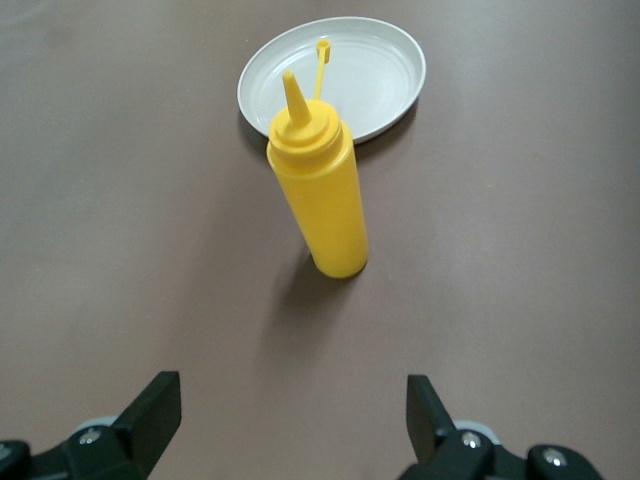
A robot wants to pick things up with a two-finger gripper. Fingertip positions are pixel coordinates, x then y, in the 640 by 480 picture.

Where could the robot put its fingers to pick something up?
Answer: [[259, 147], [357, 133]]

